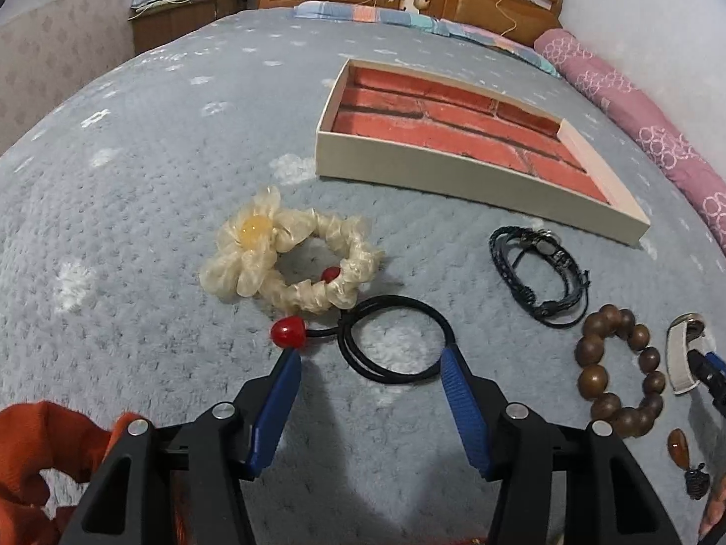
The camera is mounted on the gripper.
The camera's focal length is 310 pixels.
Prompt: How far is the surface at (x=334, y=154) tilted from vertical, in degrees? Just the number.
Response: 2

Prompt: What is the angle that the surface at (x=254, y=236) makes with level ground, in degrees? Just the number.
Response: 24

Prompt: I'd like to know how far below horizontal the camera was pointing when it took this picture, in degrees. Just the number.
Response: 52

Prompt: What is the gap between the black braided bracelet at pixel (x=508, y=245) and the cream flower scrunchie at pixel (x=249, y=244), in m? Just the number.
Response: 0.077

